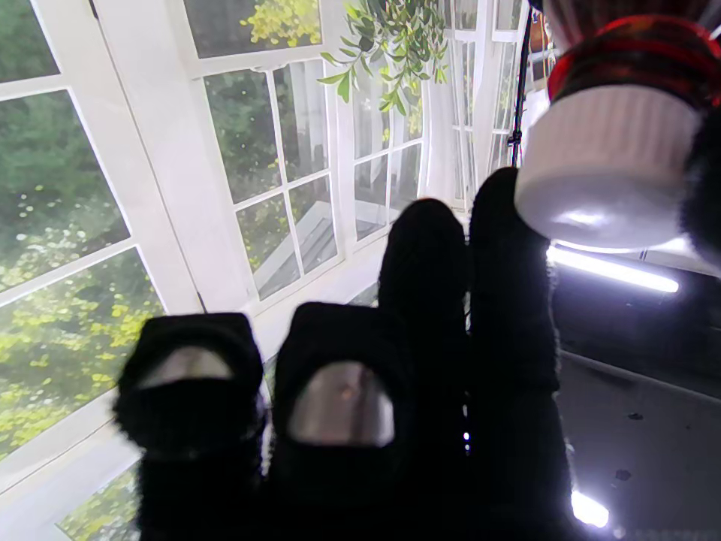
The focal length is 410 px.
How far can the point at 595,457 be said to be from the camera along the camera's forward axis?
2339 millimetres

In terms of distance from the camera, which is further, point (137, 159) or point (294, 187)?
point (294, 187)

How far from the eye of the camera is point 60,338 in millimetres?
453

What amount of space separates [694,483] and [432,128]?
2.591m

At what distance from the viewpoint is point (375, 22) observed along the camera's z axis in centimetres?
65.3

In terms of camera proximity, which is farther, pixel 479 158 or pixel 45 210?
pixel 479 158

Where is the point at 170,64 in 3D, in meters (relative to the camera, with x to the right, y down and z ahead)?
(-0.200, -0.217, 0.437)

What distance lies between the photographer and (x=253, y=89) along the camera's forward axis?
525mm

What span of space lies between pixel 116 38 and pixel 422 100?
588 millimetres

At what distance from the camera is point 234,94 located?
509 millimetres

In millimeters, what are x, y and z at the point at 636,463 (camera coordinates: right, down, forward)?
(1594, 1114, 2288)

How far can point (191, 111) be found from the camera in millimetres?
473

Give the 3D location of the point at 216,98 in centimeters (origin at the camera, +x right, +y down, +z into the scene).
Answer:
(-17.0, -20.4, 49.2)

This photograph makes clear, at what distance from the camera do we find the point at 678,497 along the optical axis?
2154mm

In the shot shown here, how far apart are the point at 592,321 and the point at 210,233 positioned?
2.777 metres

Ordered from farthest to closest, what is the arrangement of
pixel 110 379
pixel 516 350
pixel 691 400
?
pixel 691 400, pixel 110 379, pixel 516 350

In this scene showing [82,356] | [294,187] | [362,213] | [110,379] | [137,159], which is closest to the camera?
[137,159]

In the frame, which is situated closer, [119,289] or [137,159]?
[137,159]

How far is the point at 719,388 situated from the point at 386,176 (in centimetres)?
270.8

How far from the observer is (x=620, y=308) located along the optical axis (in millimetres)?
2552

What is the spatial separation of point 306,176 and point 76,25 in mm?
346

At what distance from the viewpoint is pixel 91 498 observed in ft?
1.840

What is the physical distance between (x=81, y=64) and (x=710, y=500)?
3.113m
